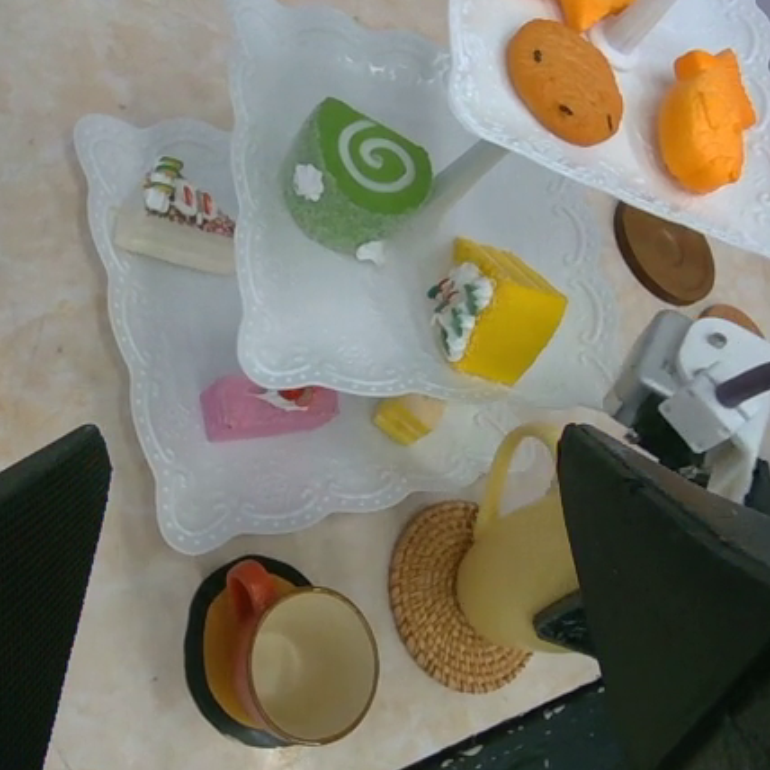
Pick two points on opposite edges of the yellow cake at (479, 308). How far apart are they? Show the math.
Physical size ~ 5.2 cm
Edges: (435, 285), (546, 344)
Apparent size = sqrt((546 - 435)**2 + (344 - 285)**2) = 126 px
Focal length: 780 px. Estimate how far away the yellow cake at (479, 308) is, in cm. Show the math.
Depth = focal length * physical size / apparent size = 780 * 5.2 / 126 = 32.2 cm
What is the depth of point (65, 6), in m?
0.478
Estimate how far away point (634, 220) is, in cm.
66.8
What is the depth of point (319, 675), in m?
0.341
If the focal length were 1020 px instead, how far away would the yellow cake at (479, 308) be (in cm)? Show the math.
Depth = focal length * physical size / apparent size = 1020 * 5.2 / 126 = 42.1 cm
